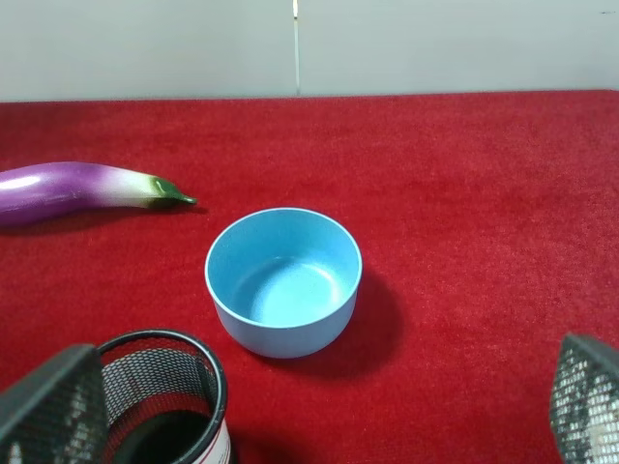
Depth reading at pixel (146,439)? In millimetres, please. A rough figure will do.
=> 374
How far off is pixel (578,446) from whoever took this picture? In millimetres, please. A rough figure will do.
=> 103
How much farther into the scene does pixel (431,25) lie than pixel (442,303)? In millimetres, please. A rough figure will do.
=> 157
From this vantage point, how far off is the blue bowl @ (282,280)? In millimetres, please. A rough figure will do.
=> 475
Find the depth of pixel (502,362). In millimetres, please. A rough figure will do.
=> 430
From this vantage point, how far off is pixel (156,159)? In millimetres, please. A rough figure will do.
=> 591
